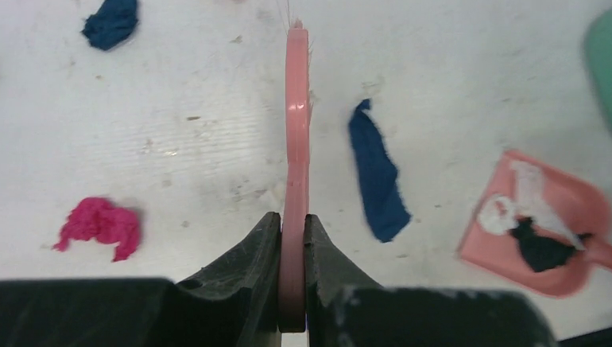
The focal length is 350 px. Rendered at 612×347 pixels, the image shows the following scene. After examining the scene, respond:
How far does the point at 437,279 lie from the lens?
406mm

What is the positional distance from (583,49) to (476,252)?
28.2 cm

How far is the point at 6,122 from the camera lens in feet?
1.076

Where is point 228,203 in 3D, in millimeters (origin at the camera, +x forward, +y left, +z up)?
(364, 82, -32)

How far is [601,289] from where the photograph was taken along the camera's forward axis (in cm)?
44.3

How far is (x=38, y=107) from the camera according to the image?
0.332 meters

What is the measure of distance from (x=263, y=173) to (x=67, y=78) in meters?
0.212

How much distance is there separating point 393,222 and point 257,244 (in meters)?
0.313

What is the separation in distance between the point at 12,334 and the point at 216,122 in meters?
0.341

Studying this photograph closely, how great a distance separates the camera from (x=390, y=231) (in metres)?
0.393

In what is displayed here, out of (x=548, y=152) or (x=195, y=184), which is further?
(x=548, y=152)

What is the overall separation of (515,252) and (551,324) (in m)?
0.114

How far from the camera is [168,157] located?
13.89 inches

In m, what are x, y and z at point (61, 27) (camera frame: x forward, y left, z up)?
(0.332, 0.236, 0.141)

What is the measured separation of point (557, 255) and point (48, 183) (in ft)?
1.832

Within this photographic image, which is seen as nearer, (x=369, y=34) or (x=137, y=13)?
(x=137, y=13)

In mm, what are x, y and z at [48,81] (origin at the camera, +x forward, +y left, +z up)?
(332, 251, 89)

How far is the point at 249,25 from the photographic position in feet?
1.179

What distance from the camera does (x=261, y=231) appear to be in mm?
117

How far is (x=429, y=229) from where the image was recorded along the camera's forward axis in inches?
15.80

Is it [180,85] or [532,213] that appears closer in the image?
[180,85]
